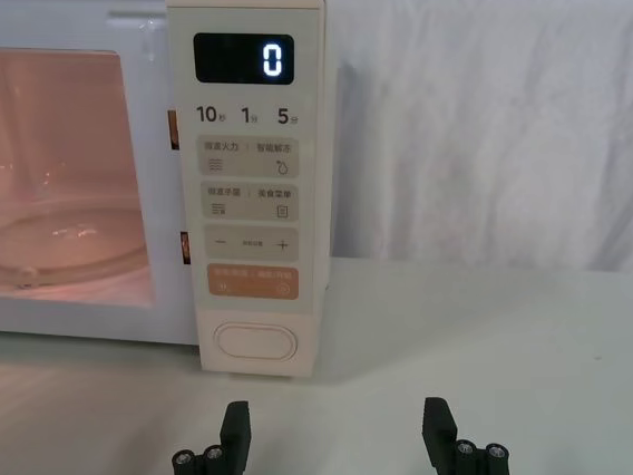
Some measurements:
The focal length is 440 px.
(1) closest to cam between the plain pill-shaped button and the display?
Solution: the display
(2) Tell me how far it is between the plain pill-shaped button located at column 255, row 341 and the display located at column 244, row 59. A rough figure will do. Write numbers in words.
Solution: one hundred seventy-six millimetres
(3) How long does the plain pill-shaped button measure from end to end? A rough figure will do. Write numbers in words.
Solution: fifty-eight millimetres
